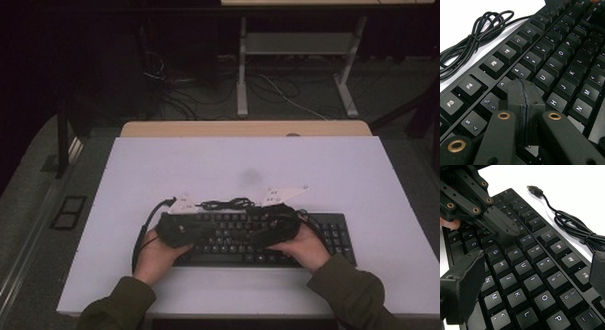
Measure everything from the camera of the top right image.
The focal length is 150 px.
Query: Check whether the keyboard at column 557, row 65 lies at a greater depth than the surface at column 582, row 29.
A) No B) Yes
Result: A)
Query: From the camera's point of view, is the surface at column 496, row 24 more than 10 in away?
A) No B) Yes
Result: A)
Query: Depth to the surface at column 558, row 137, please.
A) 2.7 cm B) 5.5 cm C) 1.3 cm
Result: B)
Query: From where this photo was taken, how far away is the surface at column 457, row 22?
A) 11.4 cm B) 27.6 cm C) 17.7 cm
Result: C)
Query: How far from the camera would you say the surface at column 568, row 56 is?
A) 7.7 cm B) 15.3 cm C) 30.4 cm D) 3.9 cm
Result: B)
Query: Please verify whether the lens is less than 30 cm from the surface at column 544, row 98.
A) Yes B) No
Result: A)
